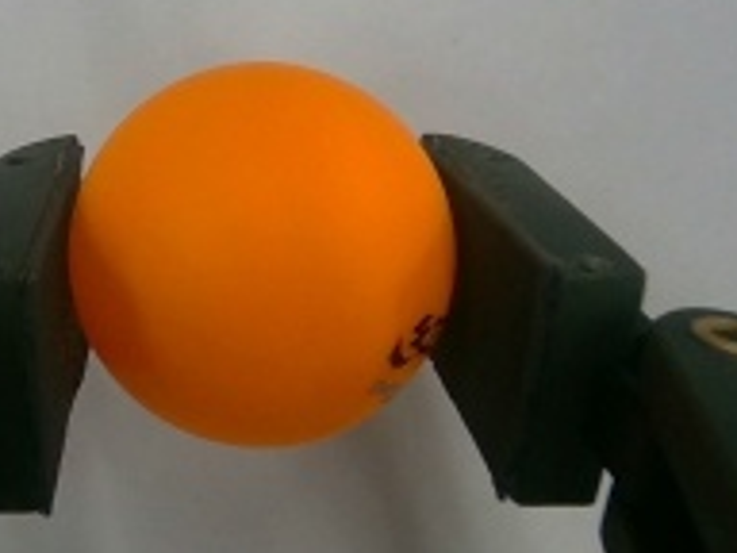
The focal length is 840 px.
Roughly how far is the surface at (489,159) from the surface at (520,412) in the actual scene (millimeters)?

32 mm.

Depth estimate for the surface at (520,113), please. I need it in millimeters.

136 mm.

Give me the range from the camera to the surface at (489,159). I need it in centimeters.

10 cm.

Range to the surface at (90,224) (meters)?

0.09 m.

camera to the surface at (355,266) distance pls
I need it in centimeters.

9 cm.

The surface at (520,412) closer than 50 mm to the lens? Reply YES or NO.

NO.

